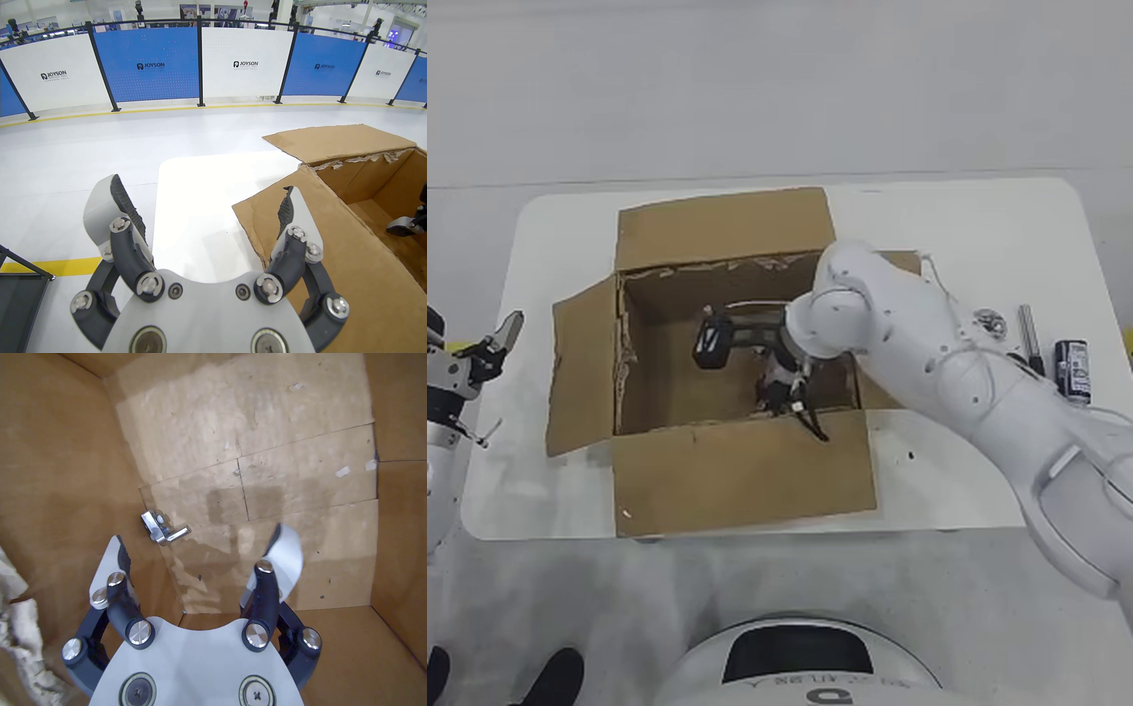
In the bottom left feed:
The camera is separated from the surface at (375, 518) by 28.6 cm.
